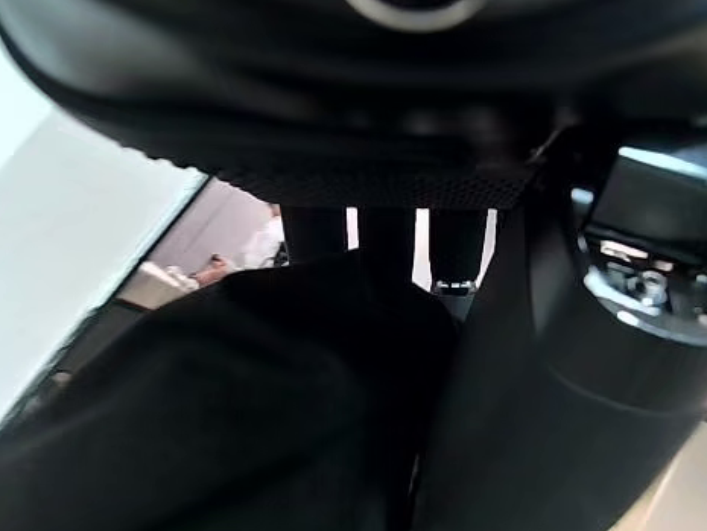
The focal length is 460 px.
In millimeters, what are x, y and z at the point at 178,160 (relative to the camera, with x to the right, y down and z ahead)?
(-27, -16, 79)

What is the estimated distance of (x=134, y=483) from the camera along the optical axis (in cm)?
8.6

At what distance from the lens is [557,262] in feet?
0.193

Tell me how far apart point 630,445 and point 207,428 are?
0.250ft

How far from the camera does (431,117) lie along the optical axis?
0.202 feet

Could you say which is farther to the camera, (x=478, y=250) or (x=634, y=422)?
(x=478, y=250)

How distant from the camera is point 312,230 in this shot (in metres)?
0.138

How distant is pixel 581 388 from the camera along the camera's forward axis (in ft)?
0.197

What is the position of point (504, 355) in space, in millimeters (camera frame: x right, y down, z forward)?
(23, 14, 68)

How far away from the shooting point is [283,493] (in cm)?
9.0

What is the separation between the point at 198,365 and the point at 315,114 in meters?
0.061

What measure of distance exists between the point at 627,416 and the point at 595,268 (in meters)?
0.022

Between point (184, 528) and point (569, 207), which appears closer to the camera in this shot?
point (569, 207)

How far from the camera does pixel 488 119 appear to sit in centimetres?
6.0

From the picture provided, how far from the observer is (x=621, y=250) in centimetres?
6.1

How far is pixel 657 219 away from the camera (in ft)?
0.186

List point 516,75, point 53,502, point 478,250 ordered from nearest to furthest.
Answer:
point 516,75, point 53,502, point 478,250

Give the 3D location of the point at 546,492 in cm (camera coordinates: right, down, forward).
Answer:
(3.2, 3.8, 7.2)

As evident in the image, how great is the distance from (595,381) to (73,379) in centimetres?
10.3

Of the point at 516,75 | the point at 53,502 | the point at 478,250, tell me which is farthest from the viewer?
the point at 478,250

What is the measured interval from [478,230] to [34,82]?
97 millimetres

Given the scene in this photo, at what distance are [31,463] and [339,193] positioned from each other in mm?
73

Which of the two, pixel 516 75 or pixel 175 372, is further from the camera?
pixel 175 372
